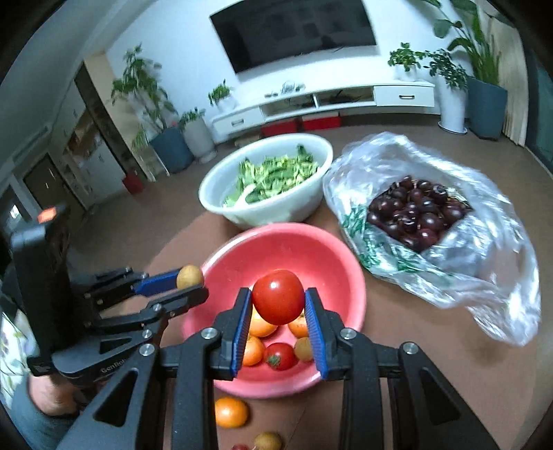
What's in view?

There are two bowls, small round tomatoes, leafy greens, a clear plastic bag of dark red fruit, two black grippers, potted plants and a TV.

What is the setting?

It is a brown table in a living room with a white TV stand along the wall.

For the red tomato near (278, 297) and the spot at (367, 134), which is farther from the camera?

spot at (367, 134)

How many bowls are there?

Two bowls.

